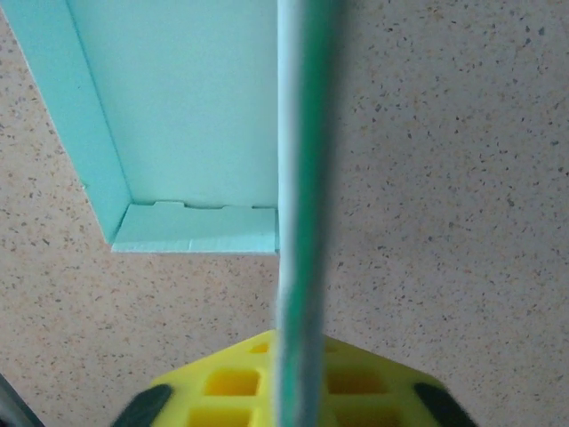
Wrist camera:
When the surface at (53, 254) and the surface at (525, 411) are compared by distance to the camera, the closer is the surface at (53, 254).
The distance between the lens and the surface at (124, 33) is 18.8 cm.
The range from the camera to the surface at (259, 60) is 19.7 cm.
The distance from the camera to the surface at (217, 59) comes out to 19.6 cm.
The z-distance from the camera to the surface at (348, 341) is 28.4 cm.
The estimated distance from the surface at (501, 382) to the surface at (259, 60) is 33.2 cm.
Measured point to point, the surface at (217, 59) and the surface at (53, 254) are 17.9 cm apart.
